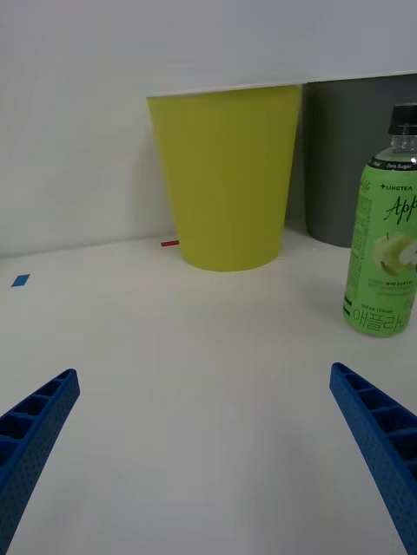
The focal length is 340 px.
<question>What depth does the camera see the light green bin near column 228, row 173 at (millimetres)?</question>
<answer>Roughly 405 mm.</answer>
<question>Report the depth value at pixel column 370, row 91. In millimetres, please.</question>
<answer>I'd estimate 396 mm.</answer>
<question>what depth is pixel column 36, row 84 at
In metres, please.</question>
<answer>About 0.481 m.</answer>
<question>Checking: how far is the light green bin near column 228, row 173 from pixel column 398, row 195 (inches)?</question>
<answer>Around 7.7 in.</answer>
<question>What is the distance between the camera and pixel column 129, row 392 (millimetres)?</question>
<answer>That's 297 mm.</answer>
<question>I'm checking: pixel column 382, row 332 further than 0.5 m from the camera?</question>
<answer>no</answer>
